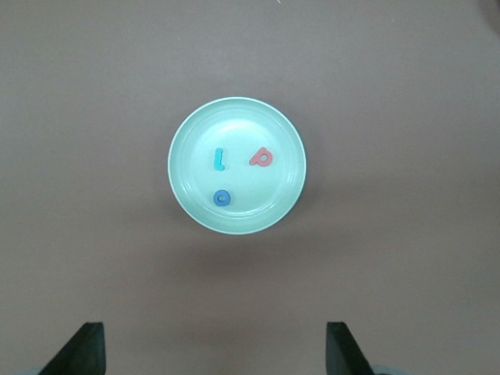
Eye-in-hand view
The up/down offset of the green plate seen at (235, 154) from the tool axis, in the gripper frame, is 8 centimeters up.
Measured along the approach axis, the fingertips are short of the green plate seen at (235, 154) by 40 centimeters.
